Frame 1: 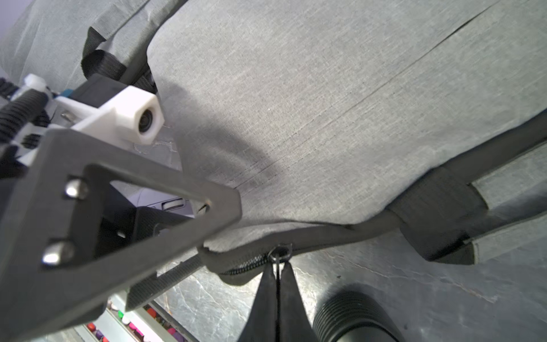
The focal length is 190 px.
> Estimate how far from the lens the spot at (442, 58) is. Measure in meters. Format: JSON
{"estimate_m": 0.128}
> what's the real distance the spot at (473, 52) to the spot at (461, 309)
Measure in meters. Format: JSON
{"estimate_m": 0.166}
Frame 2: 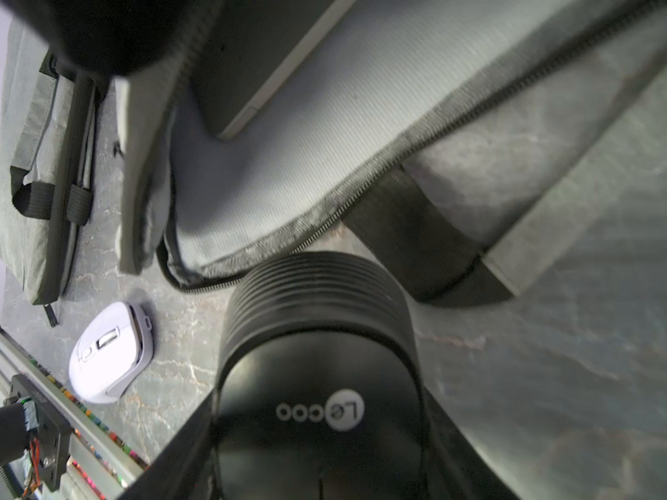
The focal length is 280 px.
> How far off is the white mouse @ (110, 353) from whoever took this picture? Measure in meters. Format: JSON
{"estimate_m": 0.207}
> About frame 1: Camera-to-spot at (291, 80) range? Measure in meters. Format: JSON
{"estimate_m": 0.144}
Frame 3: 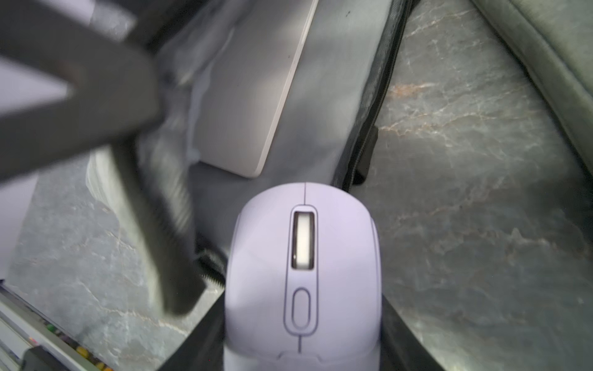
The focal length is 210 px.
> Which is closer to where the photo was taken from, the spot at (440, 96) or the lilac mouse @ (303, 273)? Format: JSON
{"estimate": "lilac mouse @ (303, 273)"}
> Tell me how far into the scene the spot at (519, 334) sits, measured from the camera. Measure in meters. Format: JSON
{"estimate_m": 0.124}
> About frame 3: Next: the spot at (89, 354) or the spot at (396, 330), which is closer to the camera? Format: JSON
{"estimate": "spot at (396, 330)"}
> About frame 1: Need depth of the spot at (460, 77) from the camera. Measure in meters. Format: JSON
{"estimate_m": 0.124}
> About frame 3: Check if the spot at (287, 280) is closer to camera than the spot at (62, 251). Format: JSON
{"estimate": true}
